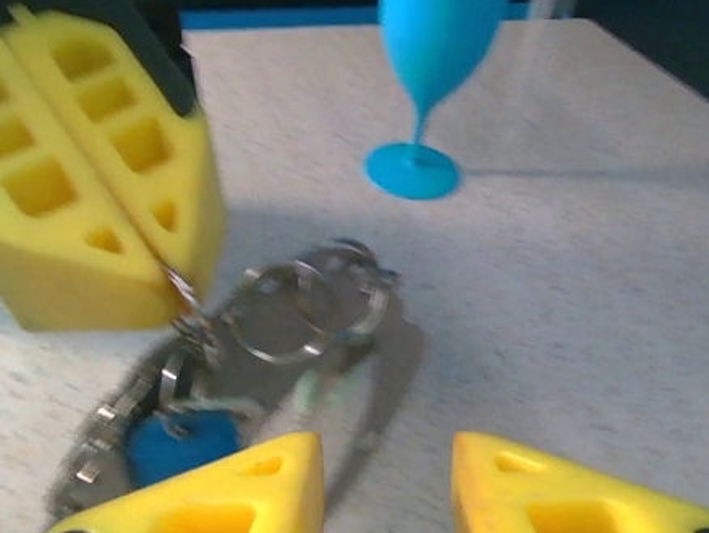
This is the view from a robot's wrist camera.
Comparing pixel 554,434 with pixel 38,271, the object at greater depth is pixel 554,434.
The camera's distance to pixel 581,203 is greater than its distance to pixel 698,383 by 120 millimeters.
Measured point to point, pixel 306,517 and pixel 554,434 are 270 millimeters apart.
